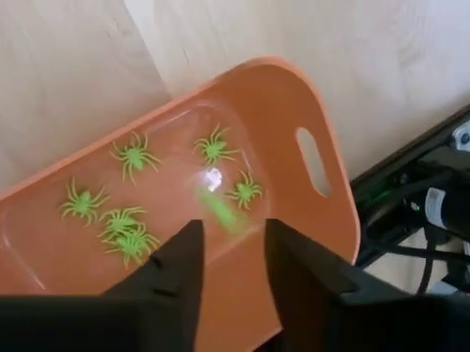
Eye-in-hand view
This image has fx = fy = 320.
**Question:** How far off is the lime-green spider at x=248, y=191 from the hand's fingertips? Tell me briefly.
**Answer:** Around 0.155 m, I'd say.

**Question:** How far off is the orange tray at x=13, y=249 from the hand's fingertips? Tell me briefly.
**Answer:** Around 0.185 m, I'd say.

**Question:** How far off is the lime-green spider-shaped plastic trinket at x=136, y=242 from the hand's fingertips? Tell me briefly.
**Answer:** Around 0.152 m, I'd say.

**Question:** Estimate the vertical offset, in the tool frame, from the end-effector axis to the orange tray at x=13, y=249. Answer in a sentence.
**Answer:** Move 0.070 m down.

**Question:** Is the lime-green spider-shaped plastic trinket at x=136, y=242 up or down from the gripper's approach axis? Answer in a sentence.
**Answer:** The gripper should go down.

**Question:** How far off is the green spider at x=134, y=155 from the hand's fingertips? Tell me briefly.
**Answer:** Around 0.137 m, I'd say.

